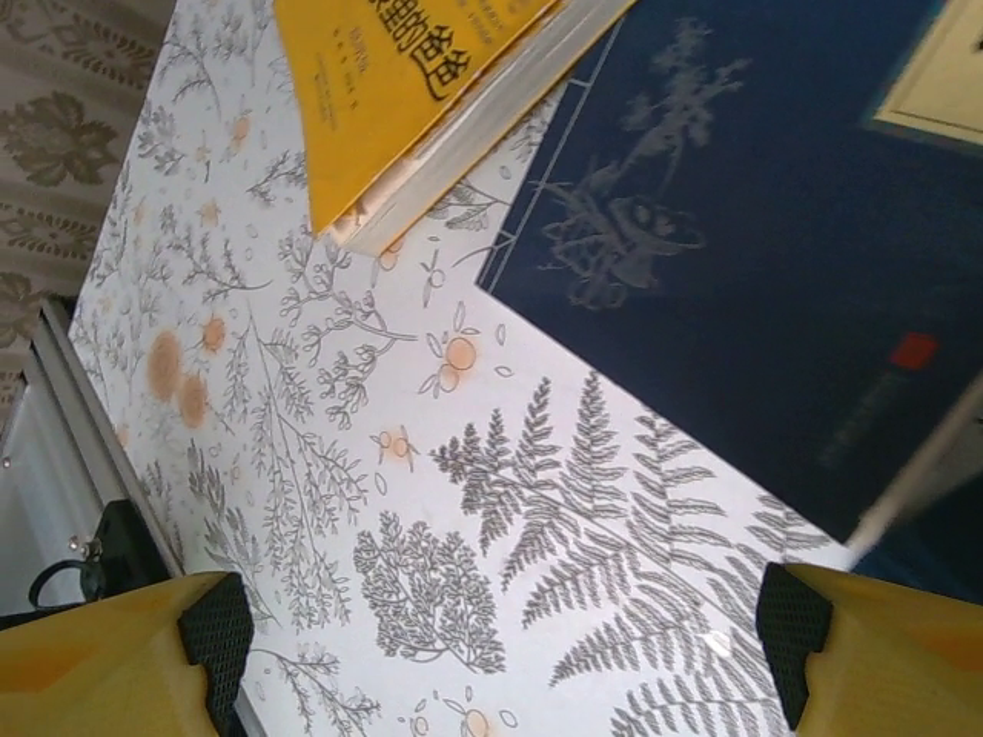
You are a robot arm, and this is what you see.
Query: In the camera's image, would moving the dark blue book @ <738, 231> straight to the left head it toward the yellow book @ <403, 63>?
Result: Yes
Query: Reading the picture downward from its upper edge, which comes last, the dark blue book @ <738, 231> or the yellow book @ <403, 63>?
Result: The dark blue book
